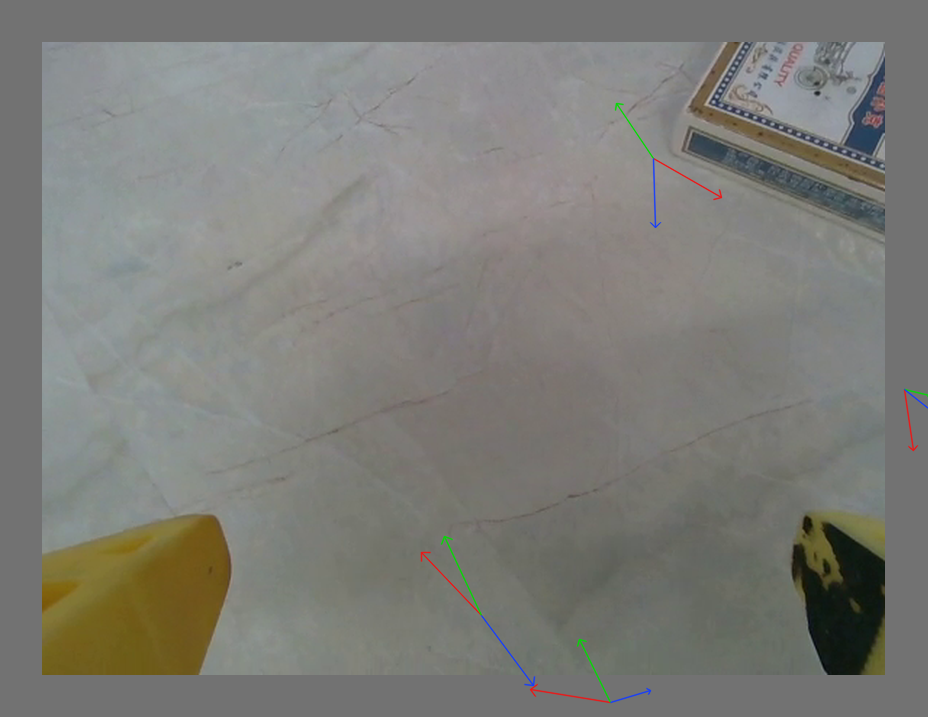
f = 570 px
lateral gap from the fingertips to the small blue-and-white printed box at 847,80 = right 8.7 cm
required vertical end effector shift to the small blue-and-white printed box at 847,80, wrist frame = up 6.6 cm
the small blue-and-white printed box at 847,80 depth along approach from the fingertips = 9.0 cm
